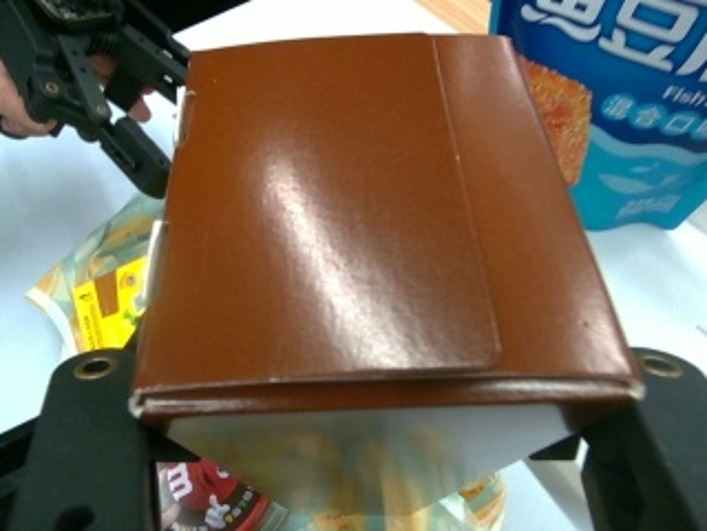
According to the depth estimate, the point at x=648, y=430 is 0.07 m from the camera.
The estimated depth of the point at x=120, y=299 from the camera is 0.22 m.
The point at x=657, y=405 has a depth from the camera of 0.07 m.
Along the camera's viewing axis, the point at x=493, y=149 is 0.08 m out.
